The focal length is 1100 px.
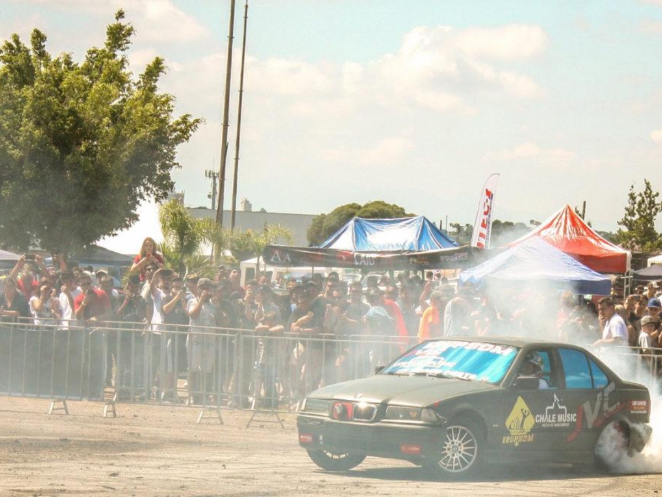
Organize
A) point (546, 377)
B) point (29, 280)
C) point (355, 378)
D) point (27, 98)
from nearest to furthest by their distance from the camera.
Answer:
1. point (546, 377)
2. point (355, 378)
3. point (29, 280)
4. point (27, 98)

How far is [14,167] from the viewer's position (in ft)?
118

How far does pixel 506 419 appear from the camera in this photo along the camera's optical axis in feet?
33.9

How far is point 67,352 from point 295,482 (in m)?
6.23

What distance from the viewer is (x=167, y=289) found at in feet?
53.1

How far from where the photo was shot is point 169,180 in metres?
44.2

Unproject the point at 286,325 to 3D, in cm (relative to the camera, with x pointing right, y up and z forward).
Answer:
(-69, -117, 1678)

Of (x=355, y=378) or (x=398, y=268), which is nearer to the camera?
(x=355, y=378)

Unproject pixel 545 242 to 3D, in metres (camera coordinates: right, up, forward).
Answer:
(3.83, 0.11, 19.67)

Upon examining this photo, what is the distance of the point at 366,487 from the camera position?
9266mm

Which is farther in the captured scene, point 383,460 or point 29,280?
point 29,280

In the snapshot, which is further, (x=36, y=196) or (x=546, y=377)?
(x=36, y=196)

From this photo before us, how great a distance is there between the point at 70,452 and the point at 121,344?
387 cm

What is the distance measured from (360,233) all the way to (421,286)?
9.09 ft

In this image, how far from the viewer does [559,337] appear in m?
16.0

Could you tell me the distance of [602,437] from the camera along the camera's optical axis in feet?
36.9

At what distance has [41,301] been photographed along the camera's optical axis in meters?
16.5

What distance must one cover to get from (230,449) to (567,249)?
12.6m

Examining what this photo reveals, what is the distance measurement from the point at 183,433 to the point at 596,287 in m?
8.77

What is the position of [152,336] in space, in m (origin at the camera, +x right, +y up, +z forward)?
(-2.37, -1.17, 14.60)

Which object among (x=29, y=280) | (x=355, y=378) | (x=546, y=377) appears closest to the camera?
(x=546, y=377)

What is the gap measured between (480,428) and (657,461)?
9.35ft

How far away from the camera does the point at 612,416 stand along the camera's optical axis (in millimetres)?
11336
